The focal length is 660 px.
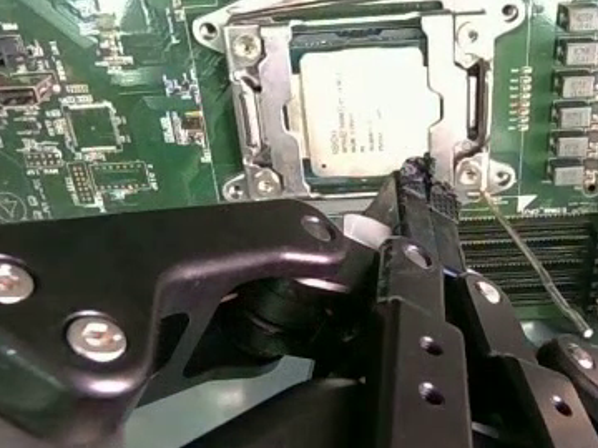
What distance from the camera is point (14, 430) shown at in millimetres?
69

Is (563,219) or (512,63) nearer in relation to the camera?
(512,63)

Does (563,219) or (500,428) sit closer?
(500,428)

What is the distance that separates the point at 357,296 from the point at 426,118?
0.11 m

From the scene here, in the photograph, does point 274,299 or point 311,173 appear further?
point 311,173

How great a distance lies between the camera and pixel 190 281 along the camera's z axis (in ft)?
0.30

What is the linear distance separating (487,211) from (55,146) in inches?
6.04

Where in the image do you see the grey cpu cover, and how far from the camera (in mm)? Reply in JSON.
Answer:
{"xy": [269, 85], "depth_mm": 211}

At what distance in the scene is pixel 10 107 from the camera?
0.759 ft

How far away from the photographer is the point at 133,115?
22.9cm

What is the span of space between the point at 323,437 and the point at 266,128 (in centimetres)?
15.3

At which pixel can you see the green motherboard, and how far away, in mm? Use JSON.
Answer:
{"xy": [83, 120], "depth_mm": 232}

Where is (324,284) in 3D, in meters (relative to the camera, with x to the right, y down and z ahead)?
(0.004, 0.010, 0.110)

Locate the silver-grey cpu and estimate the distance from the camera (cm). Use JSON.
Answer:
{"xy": [361, 103], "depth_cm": 21.0}

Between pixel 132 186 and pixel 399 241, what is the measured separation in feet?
0.46

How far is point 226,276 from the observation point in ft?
0.32

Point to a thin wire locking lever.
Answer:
[534, 261]

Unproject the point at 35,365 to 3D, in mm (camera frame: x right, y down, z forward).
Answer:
(-26, 14, 66)

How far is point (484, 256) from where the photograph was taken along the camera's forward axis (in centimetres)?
23.9

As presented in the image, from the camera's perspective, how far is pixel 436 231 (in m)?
0.14

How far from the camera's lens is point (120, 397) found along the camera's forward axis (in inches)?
2.72
